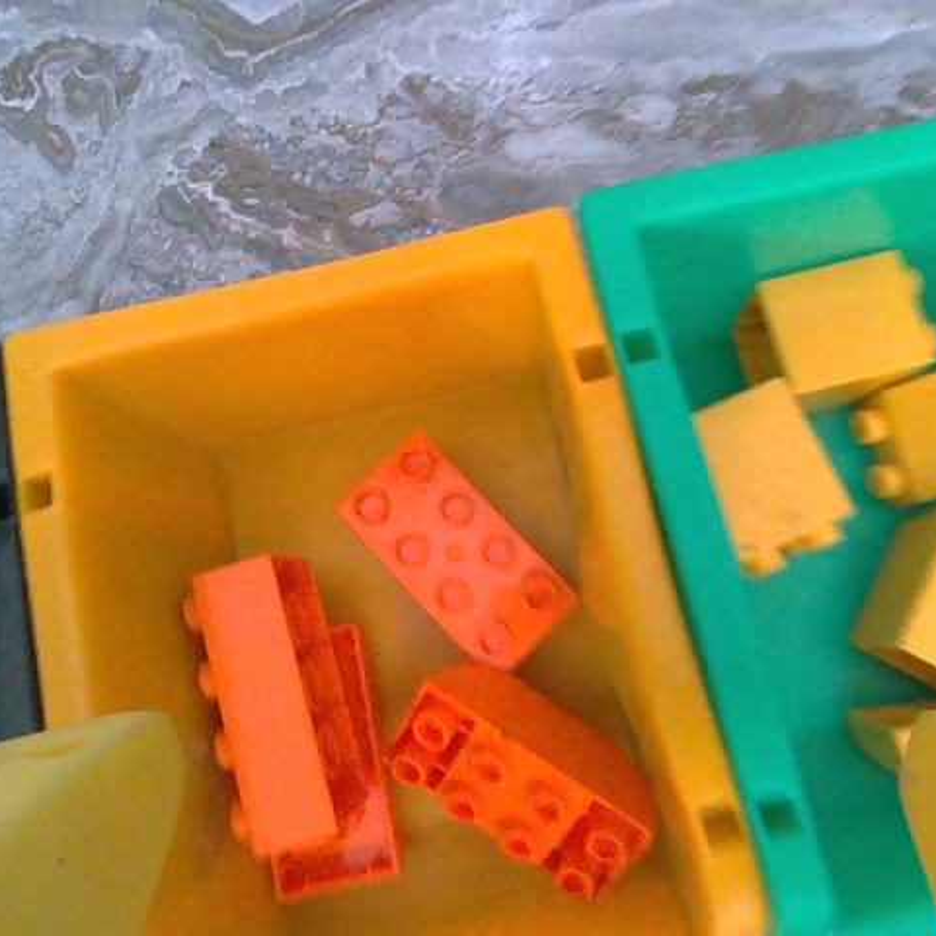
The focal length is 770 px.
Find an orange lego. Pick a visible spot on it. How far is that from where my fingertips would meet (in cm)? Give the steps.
Where the fingertips would meet: pixel (540, 757), depth ≈ 9.3 cm
Orange lego: pixel (492, 593), depth ≈ 19.7 cm
Ahead = object depth - fingertip depth = 19.7 - 9.3 = 10.4 cm
Right of the fingertips ≈ -1.1 cm
Down from the fingertips ≈ -0.3 cm
Total distance = sqrt(ahead^2 + right^2 + down^2) = sqrt(10.4^2 + (-1.1)^2 + (-0.3)^2) = 10.5 cm
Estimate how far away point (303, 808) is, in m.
0.165
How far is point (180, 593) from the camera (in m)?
0.181
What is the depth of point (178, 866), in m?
0.154
